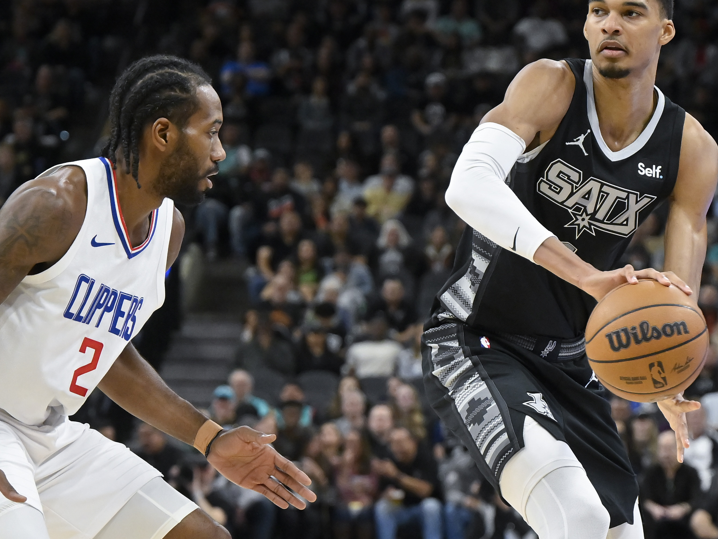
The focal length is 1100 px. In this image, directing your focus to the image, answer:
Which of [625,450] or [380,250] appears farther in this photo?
[380,250]

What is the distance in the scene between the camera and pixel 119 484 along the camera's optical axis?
3.47 meters

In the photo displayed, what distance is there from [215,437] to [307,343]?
7.14m

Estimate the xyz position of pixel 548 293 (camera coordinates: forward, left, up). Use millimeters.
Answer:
(3714, -639, -83)

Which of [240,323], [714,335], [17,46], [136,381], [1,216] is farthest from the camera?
[17,46]

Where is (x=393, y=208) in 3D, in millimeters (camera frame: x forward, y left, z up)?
(12818, -403, 712)

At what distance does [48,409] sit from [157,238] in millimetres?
646

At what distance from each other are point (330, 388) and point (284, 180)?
3.07 meters

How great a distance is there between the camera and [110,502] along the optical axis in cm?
343

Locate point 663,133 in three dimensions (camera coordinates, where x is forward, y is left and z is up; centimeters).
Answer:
(377, -105, 47)

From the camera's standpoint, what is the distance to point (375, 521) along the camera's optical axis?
9150 millimetres

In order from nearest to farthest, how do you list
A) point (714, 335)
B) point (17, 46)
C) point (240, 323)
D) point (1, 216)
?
point (1, 216) < point (714, 335) < point (240, 323) < point (17, 46)

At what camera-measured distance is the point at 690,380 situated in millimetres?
3322

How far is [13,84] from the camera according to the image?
14765mm

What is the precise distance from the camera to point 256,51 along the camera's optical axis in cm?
1507

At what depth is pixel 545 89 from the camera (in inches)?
142

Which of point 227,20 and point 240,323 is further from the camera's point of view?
point 227,20

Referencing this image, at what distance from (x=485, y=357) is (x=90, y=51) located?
42.2 ft

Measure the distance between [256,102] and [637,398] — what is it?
38.2 ft

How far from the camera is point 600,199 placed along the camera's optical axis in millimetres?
3666

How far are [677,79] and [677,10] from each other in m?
1.79

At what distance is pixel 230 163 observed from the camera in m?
13.5

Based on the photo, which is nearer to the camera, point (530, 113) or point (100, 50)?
point (530, 113)
